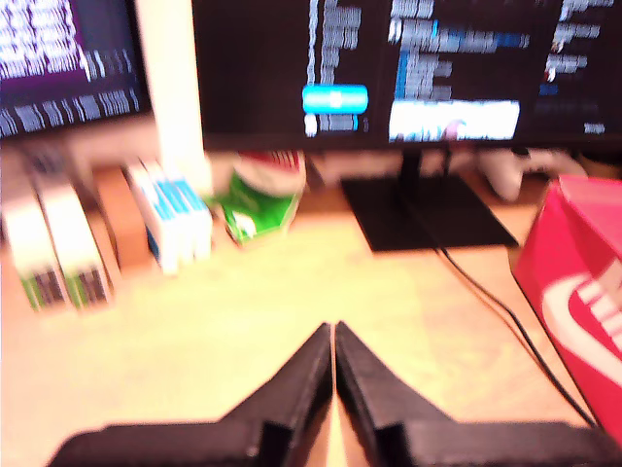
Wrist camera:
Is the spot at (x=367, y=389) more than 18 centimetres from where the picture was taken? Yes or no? No
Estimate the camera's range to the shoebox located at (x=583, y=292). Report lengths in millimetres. 374 millimetres
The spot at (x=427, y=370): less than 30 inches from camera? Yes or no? Yes
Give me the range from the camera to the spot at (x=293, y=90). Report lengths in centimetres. 43.3 centimetres
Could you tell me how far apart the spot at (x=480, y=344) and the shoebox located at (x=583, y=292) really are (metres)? 0.099 metres
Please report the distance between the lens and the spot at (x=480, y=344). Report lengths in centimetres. 41.5 centimetres
